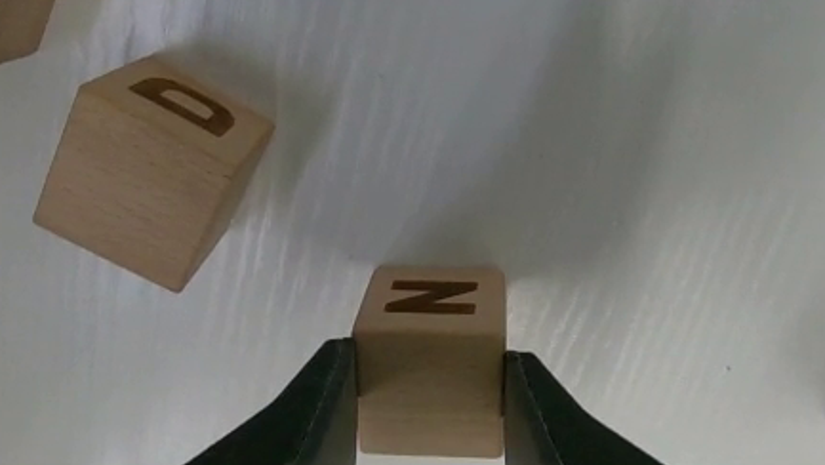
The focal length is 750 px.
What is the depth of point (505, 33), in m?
0.15
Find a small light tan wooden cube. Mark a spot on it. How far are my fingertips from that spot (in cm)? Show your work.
Where the fingertips would meet: at (428, 367), depth ≈ 14.9 cm
Small light tan wooden cube: at (431, 324), depth ≈ 14.3 cm
Forward = object depth - fingertip depth = 14.3 - 14.9 = -0.6 cm
Right of the fingertips ≈ 0.1 cm
Down from the fingertips ≈ -0.9 cm
Distance = sqrt(forward^2 + right^2 + down^2) = sqrt((-0.6)^2 + 0.1^2 + (-0.9)^2) = 1.1 cm
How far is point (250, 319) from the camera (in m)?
0.17
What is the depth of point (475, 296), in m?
0.15
